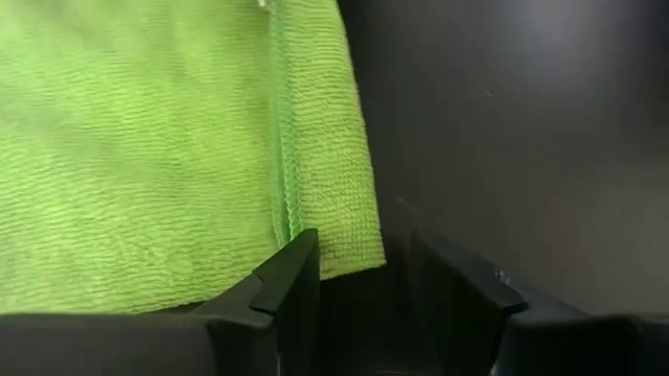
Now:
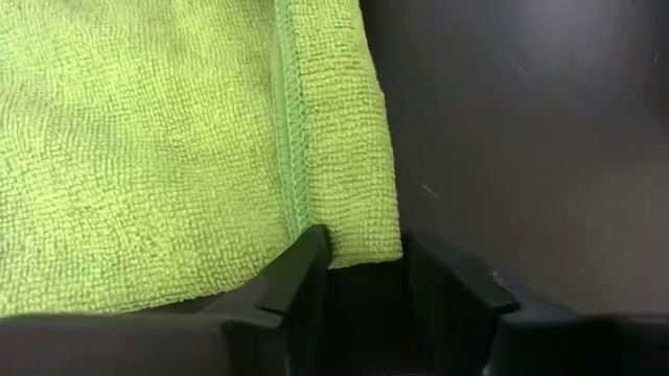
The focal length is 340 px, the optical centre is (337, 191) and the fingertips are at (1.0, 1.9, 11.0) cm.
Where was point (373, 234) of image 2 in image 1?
[361, 243]
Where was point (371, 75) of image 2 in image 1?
[354, 103]
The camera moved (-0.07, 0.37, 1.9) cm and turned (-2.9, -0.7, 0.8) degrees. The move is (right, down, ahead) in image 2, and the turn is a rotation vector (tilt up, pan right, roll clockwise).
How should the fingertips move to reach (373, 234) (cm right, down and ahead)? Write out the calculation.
Match in image 1: (361, 243)
Lens distortion: small
With the camera's turn undone = (361, 243) rotated by (2.9, 0.7, -0.8) degrees = (366, 225)
Parallax in y = 225 − 234 = -9 px, too small to triangulate
Depth ≈ 10.4 cm
Right of the camera = (x − centre x) × depth / focal length = (373 − 337) × 10.4 / 340 = 1.1 cm
Down from the camera = (y − centre y) × depth / focal length = (234 − 191) × 10.4 / 340 = 1.3 cm
Offset = (right, down, depth) − fingertips = (1.1, 1.3, 10.4) − (1.0, 1.9, 11.0) = (0.1, -0.6, -0.6) cm
Between the fingers? yes
